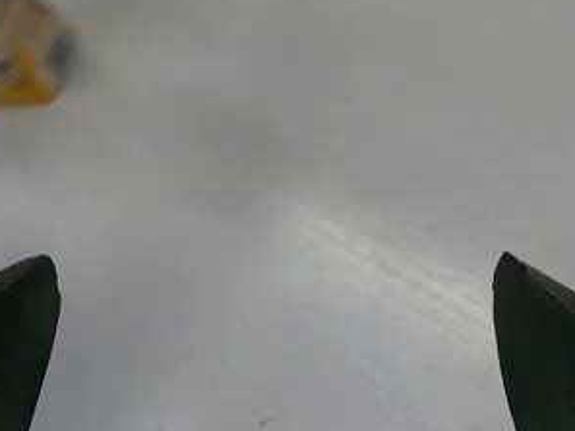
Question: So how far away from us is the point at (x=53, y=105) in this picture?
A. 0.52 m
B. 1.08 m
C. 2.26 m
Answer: A

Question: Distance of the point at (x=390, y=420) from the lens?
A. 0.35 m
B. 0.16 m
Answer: A

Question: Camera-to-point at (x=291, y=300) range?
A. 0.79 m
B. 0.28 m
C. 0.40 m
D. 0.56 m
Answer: C

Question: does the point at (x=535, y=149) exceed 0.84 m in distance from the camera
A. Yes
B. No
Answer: B

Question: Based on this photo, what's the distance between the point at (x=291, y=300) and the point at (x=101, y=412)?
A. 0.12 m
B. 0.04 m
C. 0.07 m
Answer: A

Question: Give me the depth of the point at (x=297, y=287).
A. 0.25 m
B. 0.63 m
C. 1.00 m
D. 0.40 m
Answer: D

